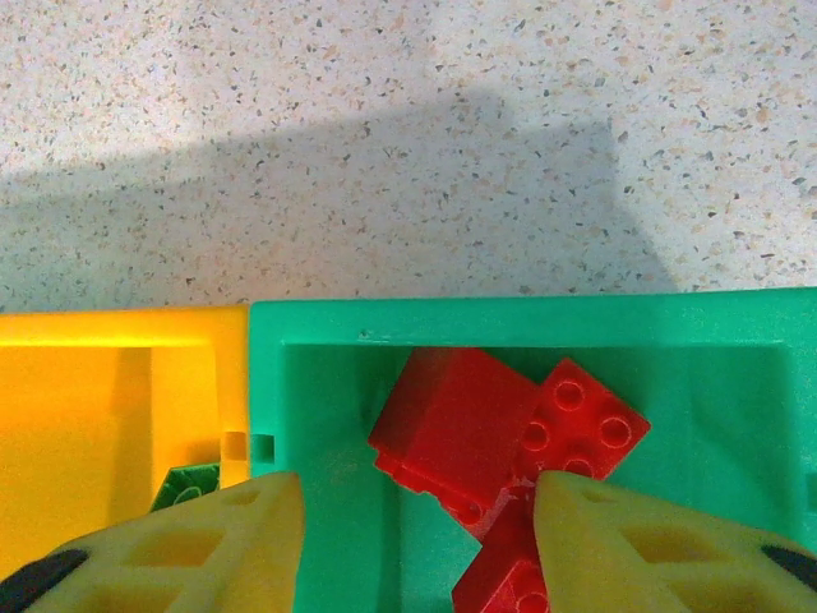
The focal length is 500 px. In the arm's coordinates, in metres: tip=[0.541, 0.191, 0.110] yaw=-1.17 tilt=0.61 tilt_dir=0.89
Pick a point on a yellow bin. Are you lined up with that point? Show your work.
Yellow bin: pixel (116, 330)
Going straight down, the gripper lands at: (471, 448)
Gap right in the image ≈ -0.091 m
Gap up in the image ≈ 0.033 m
Image right, in the arm's axes = (cos(yaw), sin(yaw)) = (cos(-1.17), sin(-1.17)) = (0.390, -0.921)
Image up, in the arm's axes = (-sin(yaw), cos(yaw)) = (0.921, 0.390)
Move = gap right * image right + gap up * image up = -0.091 * (0.390, -0.921) + 0.033 * (0.921, 0.390) = (-0.005, 0.097) m
Target = tip + move = (0.541, 0.191) + (-0.005, 0.097) = (0.536, 0.288) m
Distance to move = sqrt((-0.005)^2 + 0.097^2) = 0.097 m
Lined up (within 0.02 m)? 0.097 >= 0.02, so no
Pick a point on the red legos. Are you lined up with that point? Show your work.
Red legos: pixel (511, 436)
Going straight down, the gripper lands at: (471, 448)
Gap right in the image ≈ 0.010 m
Gap up in the image ≈ 0.002 m
Image right, in the arm's axes = (cos(yaw), sin(yaw)) = (cos(-1.17), sin(-1.17)) = (0.390, -0.921)
Image up, in the arm's axes = (-sin(yaw), cos(yaw)) = (0.921, 0.390)
Move = gap right * image right + gap up * image up = 0.010 * (0.390, -0.921) + 0.002 * (0.921, 0.390) = (0.006, -0.008) m
Target = tip + move = (0.541, 0.191) + (0.006, -0.008) = (0.547, 0.183) m
Distance to move = sqrt(0.006^2 + (-0.008)^2) = 0.010 m
Lined up (within 0.02 m)? 0.010 < 0.02, so yes
